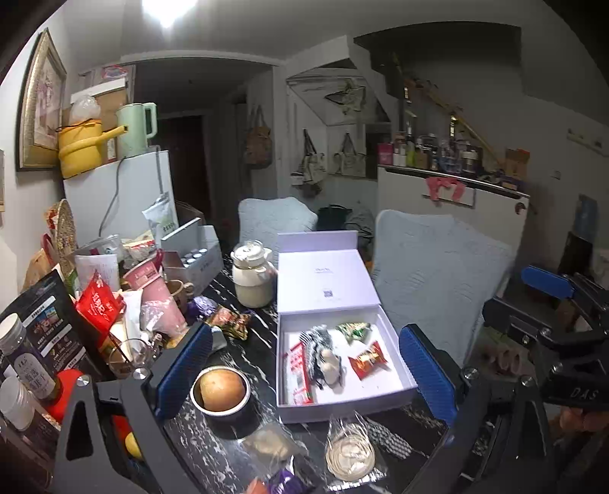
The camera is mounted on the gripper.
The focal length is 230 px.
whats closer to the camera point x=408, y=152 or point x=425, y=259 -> point x=425, y=259
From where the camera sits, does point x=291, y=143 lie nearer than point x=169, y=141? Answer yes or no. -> yes
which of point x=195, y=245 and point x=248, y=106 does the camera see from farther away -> point x=248, y=106
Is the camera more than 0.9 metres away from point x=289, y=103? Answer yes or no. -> yes
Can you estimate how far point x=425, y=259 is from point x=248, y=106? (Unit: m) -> 2.41
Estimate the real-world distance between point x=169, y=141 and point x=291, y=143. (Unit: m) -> 2.34
